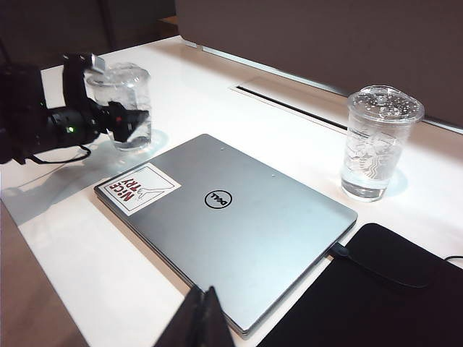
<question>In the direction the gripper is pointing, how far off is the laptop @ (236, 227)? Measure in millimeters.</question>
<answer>269</answer>
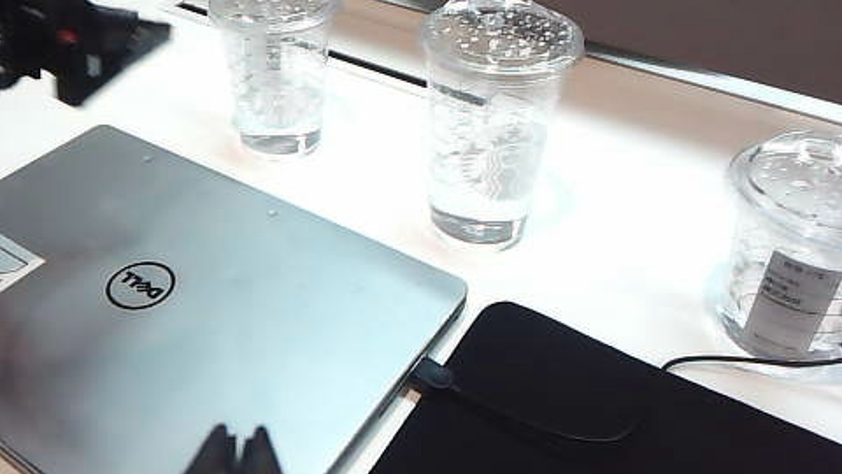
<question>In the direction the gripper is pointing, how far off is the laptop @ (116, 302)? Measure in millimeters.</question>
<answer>285</answer>
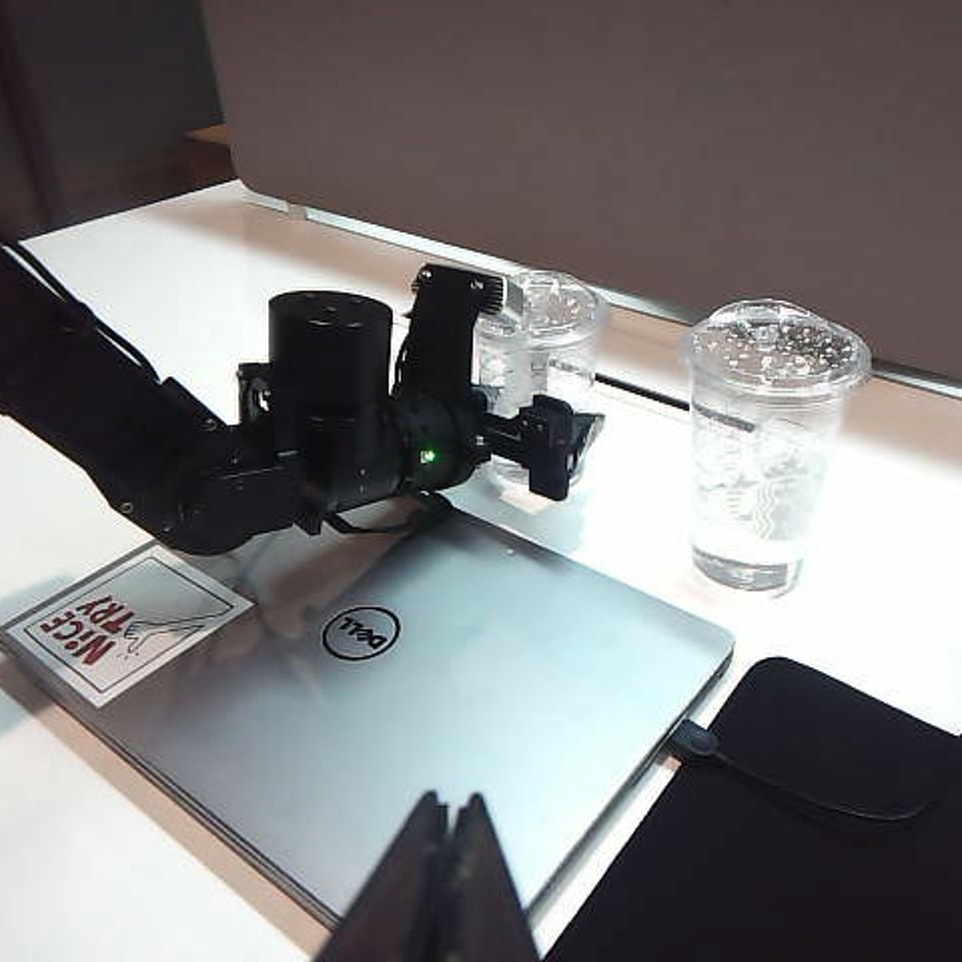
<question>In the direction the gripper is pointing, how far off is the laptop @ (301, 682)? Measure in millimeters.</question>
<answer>266</answer>
